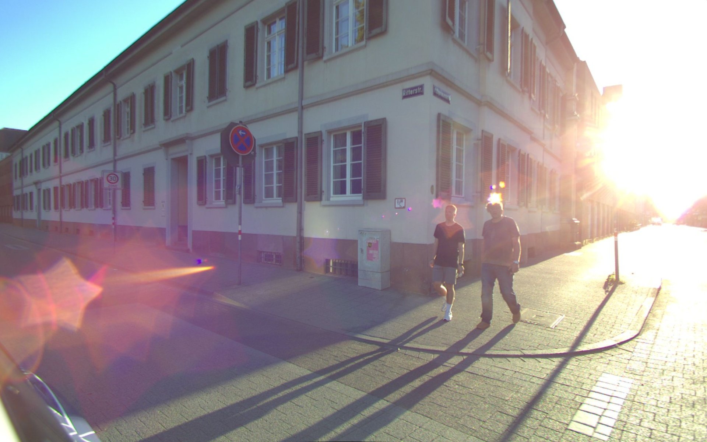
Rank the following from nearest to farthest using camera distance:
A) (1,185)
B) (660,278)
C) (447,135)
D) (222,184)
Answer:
(447,135)
(660,278)
(222,184)
(1,185)

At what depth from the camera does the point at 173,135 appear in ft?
46.2

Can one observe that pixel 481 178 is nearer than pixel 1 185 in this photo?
Yes

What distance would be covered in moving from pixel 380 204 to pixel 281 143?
3867 mm

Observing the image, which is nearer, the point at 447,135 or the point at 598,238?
the point at 447,135

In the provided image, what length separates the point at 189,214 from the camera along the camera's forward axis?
43.2ft

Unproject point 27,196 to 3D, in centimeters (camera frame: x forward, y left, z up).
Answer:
(3526, 3074, 217)

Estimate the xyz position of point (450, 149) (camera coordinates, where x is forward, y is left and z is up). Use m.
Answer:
(7.31, -2.04, 1.36)

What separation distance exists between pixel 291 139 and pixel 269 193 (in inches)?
84.4

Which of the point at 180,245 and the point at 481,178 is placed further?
the point at 180,245

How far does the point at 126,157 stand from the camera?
1736cm

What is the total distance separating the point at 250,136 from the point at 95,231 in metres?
17.9

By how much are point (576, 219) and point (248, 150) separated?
1534 cm

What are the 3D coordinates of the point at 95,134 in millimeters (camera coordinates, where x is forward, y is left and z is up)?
(20749, 14276, 4681)

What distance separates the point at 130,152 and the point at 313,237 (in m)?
12.7

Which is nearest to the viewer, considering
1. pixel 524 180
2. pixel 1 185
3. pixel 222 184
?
pixel 524 180

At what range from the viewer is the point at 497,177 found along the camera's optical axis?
927 centimetres

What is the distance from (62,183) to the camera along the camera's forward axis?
26.0 meters

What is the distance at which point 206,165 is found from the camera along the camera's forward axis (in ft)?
40.6

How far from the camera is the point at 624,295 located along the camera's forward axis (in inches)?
284

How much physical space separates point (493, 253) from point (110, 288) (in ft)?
26.0

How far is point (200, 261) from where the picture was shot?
11.1 m

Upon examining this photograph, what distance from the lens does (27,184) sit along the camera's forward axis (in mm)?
34829
